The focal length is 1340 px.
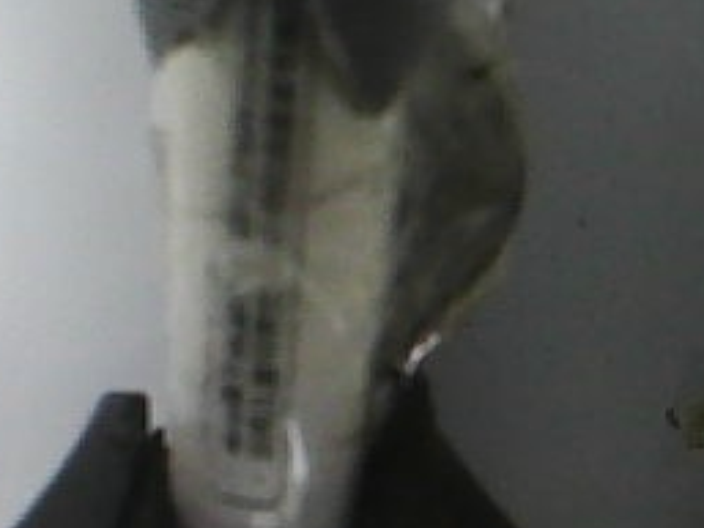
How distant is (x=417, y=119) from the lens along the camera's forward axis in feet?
0.35

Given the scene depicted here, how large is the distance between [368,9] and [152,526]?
0.142 feet

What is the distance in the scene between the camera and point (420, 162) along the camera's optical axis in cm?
10.9

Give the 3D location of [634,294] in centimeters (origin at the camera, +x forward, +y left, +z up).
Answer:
(95.5, -19.6, -2.0)

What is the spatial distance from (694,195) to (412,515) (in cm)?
86.2

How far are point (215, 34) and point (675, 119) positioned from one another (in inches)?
33.90

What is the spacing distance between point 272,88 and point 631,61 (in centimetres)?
85.4

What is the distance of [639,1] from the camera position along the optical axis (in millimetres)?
911

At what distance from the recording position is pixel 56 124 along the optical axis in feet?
0.80

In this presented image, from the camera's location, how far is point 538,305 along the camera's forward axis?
97.1cm

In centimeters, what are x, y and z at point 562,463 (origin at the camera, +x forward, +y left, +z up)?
(99.1, -15.1, -14.3)

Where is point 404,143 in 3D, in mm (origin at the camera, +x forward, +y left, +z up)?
(105, -4, 9)

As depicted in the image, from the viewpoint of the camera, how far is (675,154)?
92.9cm

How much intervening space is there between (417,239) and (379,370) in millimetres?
11

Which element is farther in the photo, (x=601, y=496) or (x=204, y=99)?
(x=601, y=496)

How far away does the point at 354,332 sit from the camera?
10.6cm

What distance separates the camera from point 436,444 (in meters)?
0.11

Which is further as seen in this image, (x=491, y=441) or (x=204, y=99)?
(x=491, y=441)

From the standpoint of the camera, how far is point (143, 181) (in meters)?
0.26
